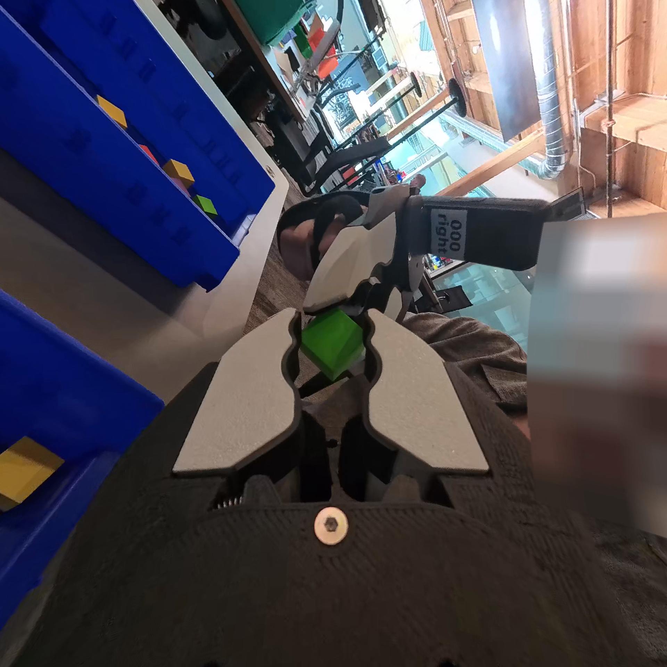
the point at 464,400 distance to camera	79 mm.
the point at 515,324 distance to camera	4122 mm.
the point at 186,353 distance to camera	295 mm.
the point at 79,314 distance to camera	228 mm.
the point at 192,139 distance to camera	381 mm.
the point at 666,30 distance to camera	2427 mm.
